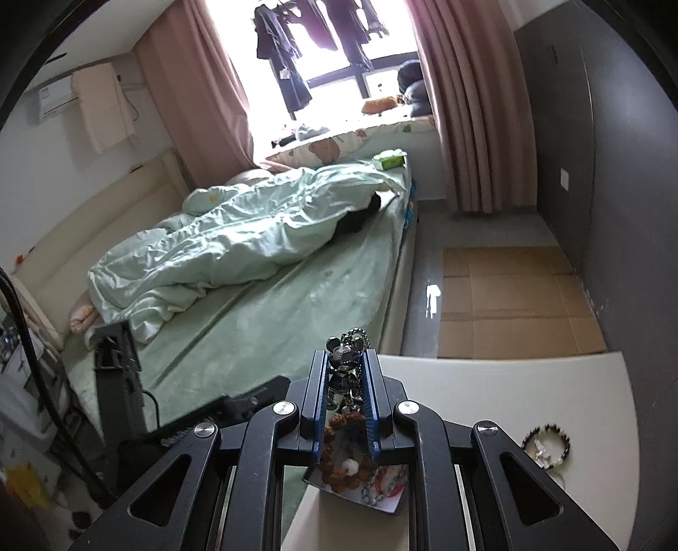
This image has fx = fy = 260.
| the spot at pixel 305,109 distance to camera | 212 cm. |
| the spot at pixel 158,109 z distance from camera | 136 cm. |
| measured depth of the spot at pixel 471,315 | 91 cm. |
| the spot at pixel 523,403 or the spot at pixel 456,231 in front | The spot at pixel 523,403. |
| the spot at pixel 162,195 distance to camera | 173 cm. |
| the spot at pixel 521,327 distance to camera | 79 cm. |
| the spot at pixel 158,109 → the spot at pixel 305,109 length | 143 cm. |
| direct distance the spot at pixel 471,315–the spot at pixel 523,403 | 72 cm. |
